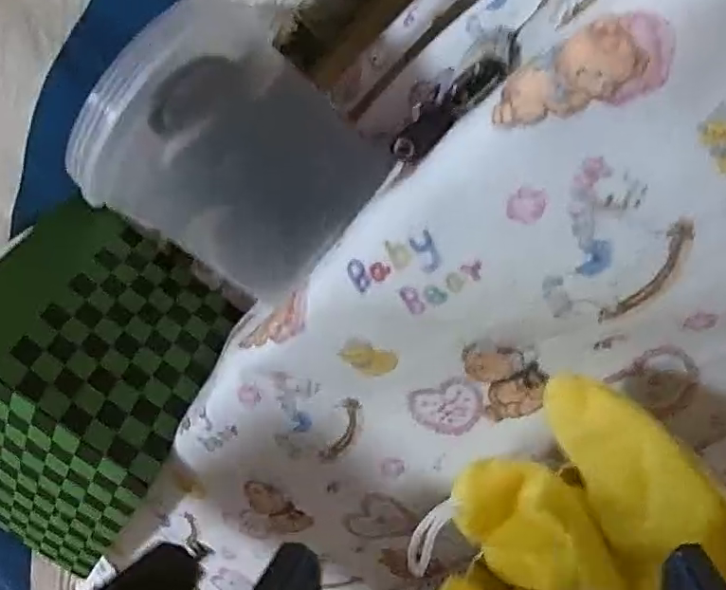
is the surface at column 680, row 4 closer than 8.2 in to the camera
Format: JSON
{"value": true}
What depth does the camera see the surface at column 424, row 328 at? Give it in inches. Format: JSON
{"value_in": 7.1}
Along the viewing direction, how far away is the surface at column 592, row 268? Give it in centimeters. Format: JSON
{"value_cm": 14.9}
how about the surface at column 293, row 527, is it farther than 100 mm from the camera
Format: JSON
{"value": true}
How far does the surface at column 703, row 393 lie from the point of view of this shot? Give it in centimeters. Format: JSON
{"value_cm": 16.9}
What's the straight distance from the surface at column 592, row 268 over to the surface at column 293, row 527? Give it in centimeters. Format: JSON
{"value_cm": 19.1}
